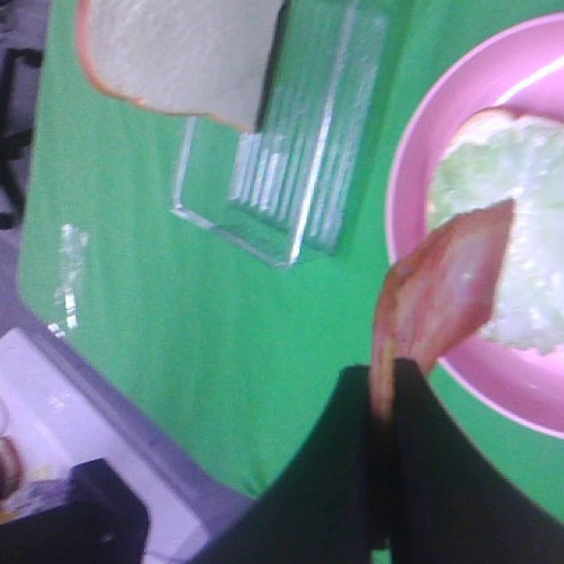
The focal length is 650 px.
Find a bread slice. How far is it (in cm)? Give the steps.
Location: (174, 34)
Opposite edges: (78, 14), (268, 57)
Span in pixels = √((268 − 78)² + (57 − 14)²) = 195 px
Actual span ≈ 12.9 cm
Depth = focal length × actual span ÷ span in pixels = 650 × 12.9 ÷ 195 = 43.0 cm
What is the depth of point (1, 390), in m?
1.28
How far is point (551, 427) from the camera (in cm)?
32.6
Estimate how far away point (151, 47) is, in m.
0.42
